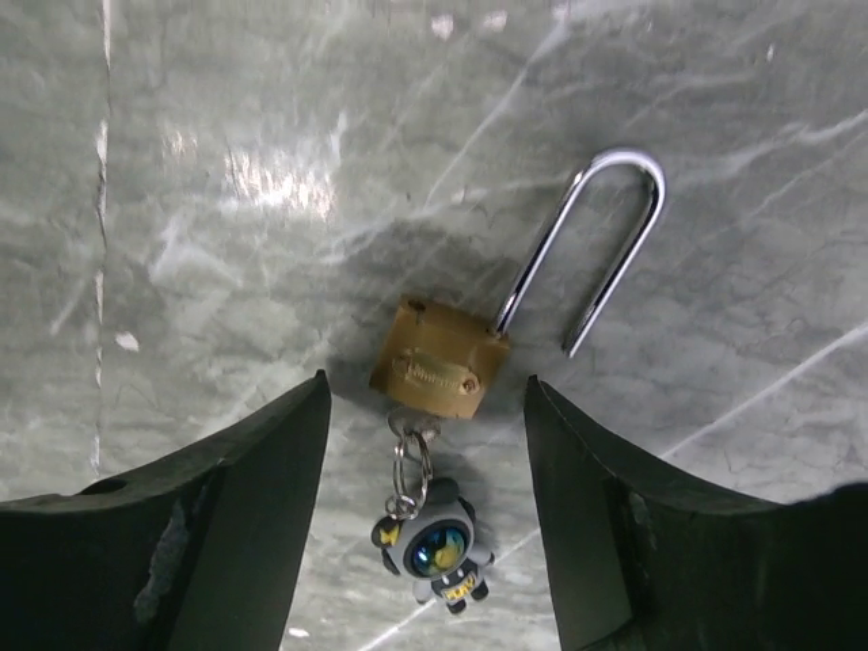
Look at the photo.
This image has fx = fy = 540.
<question>Find a long-shackle padlock and give the pixel.</question>
<answer>[437, 360]</answer>
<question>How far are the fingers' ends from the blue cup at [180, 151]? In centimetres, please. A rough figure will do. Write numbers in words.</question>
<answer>Blue cup not found</answer>
